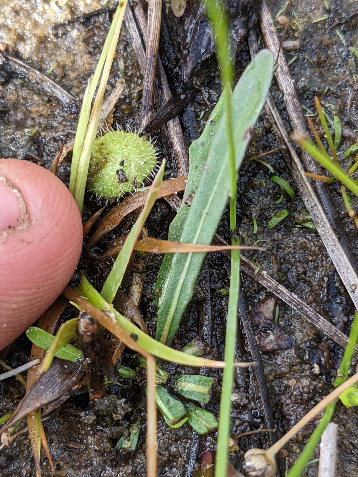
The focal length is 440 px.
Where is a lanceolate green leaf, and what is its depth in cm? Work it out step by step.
Position in the image: (213, 192)
Edges: (160, 340), (265, 49)
Size in the image = √((265 - 160)² + (340 - 49)²) = 309 px
Actual size ≈ 2.7 cm
Depth = focal length × actual size / size in the image = 440 × 2.7 / 309 = 3.8 cm
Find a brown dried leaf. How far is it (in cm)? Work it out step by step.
Position in the image: (171, 246)
Edges: (103, 253), (262, 249)
Size in the image = √((262 - 103)² + (253 - 249)²) = 159 px
Actual size ≈ 1.4 cm
Depth = focal length × actual size / size in the image = 440 × 1.4 / 159 = 3.9 cm
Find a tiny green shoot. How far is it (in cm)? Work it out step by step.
Position in the image: (131, 242)
Edges: (105, 299), (163, 161)
Size in the image = √((163 - 105)² + (299 - 161)²) = 150 px
Actual size ≈ 1.3 cm
Depth = focal length × actual size / size in the image = 440 × 1.3 / 150 = 3.8 cm
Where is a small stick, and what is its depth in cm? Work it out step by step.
Position in the image: (277, 288)
Edges: (166, 198), (356, 353)
Size in the image = √((356 - 166)² + (353 - 198)²) = 245 px
Actual size ≈ 2.3 cm
Depth = focal length × actual size / size in the image = 440 × 2.3 / 245 = 4.1 cm
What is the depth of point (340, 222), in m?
0.041
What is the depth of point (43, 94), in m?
0.043
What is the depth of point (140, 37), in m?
0.043
